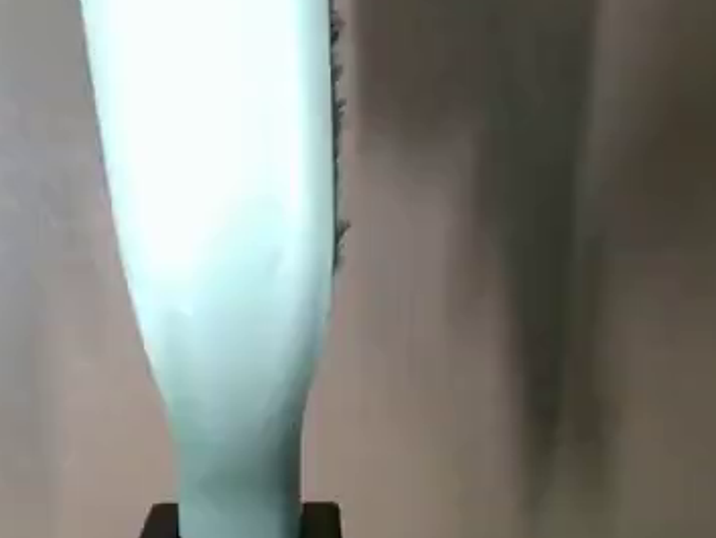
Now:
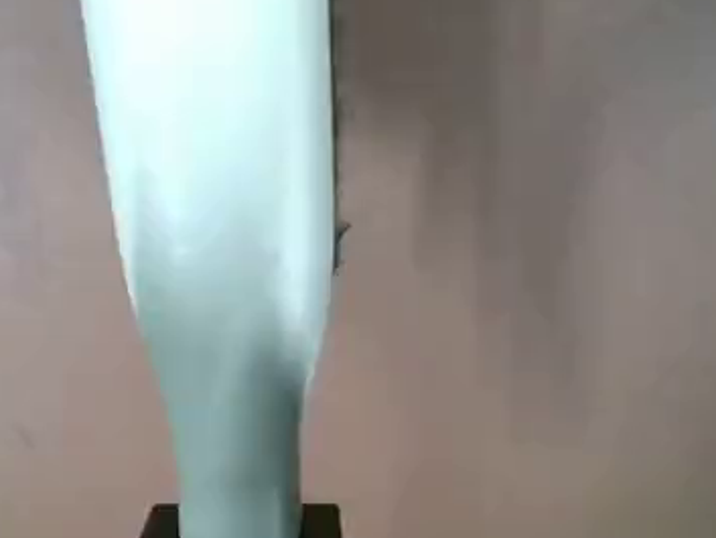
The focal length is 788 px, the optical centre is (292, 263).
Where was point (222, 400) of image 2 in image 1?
moved
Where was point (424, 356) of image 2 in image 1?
[56, 189]
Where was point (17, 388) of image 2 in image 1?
out of view
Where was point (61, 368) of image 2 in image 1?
out of view
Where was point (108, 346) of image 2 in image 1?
out of view
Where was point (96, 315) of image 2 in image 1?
out of view
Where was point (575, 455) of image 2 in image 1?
hidden
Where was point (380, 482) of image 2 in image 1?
[43, 361]
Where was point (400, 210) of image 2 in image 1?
out of view
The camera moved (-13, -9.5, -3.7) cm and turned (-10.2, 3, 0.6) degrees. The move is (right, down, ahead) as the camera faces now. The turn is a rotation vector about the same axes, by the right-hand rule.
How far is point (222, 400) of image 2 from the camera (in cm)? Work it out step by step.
Same point in image 1: it moved, so can't triangulate
Depth ≈ 11.1 cm
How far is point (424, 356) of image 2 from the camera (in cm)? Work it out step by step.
Same point in image 1: (56, 189)
Lens distortion: small
Corrected for the turn = (56, 189) rotated by (10.2, -3, -0.6) degrees = (0, 44)
Shift in x = 0 − 424 = -424 px
Pixels from centre = 0 − 292 = -292 px
Depth = (focal length × move right − pixels from centre × move ahead) ÷ shift = (788 × (-13) − (-292) × (-3.7)) ÷ (-424) = (-10244 − 1080.4) ÷ (-424) = -11324.4 ÷ (-424) = 26.7 cm
